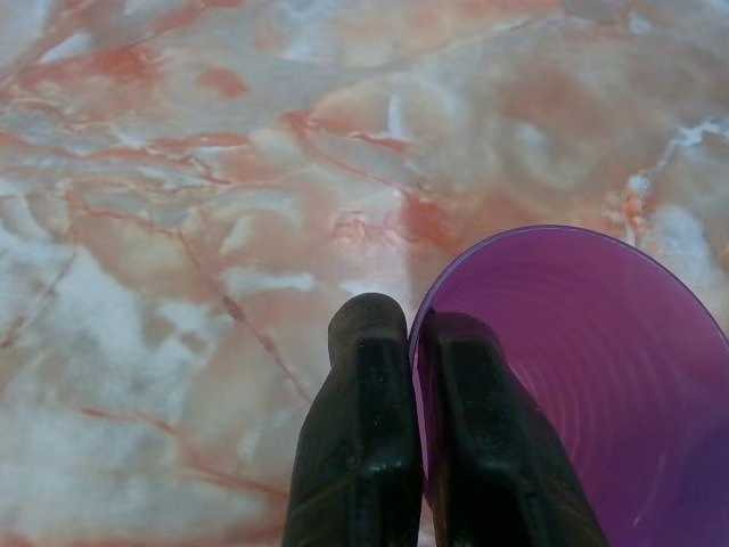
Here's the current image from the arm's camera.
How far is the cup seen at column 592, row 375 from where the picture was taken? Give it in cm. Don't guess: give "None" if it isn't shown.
12.9
